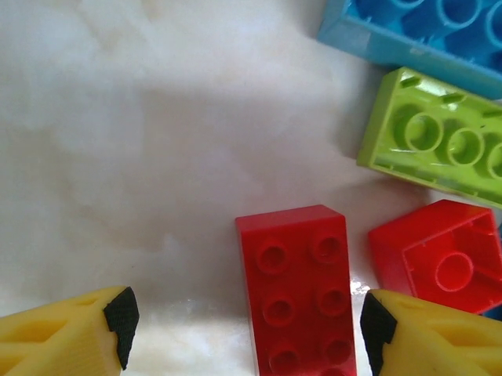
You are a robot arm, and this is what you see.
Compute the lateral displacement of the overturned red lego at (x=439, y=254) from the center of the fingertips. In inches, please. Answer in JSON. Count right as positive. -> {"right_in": 2.3}
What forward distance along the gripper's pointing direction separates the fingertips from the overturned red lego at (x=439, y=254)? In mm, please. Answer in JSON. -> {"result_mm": 7}
